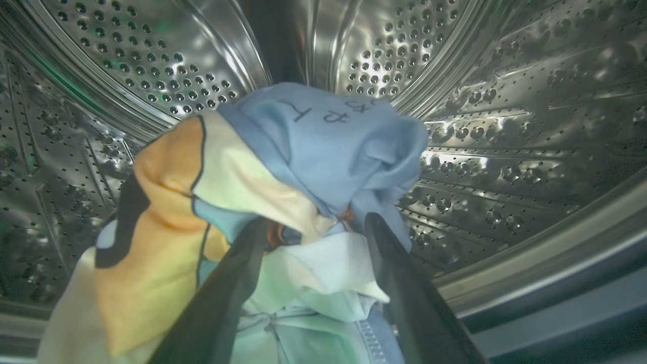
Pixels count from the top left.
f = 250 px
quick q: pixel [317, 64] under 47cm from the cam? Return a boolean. true
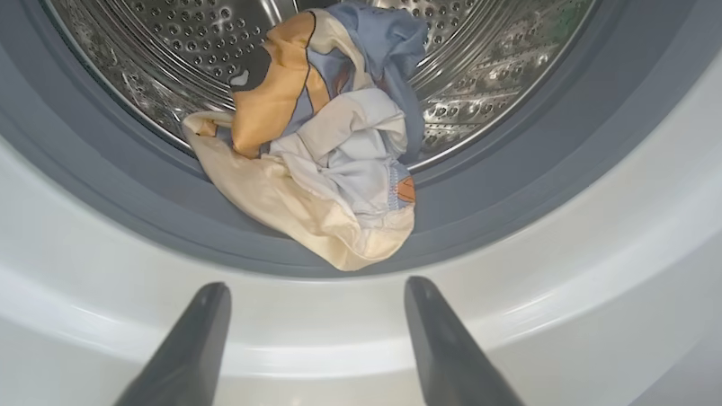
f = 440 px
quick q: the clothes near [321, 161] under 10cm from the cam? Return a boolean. false
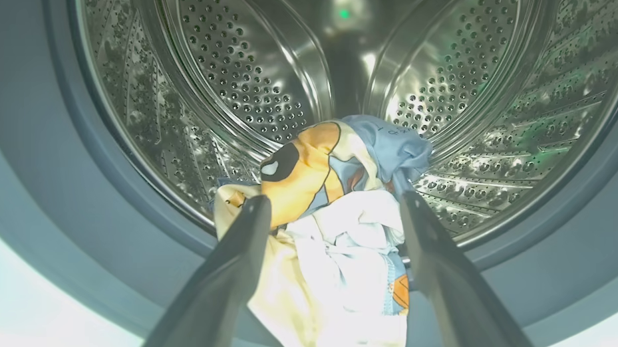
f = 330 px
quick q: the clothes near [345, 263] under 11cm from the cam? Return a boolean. false
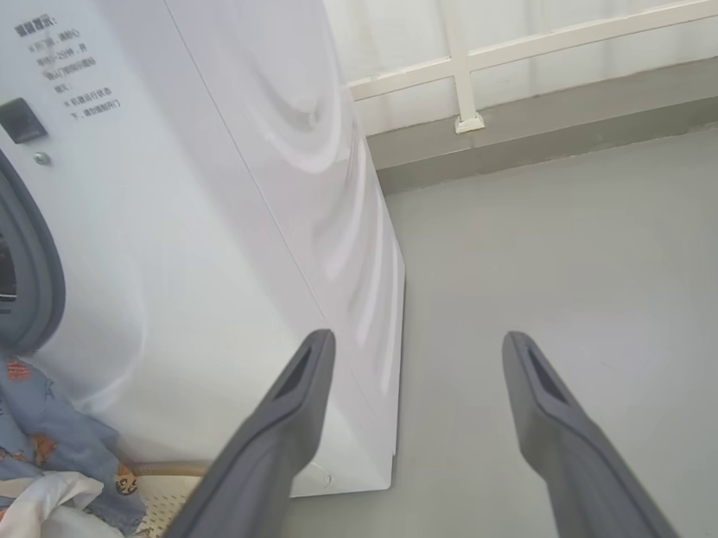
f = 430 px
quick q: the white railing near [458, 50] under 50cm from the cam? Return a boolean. false
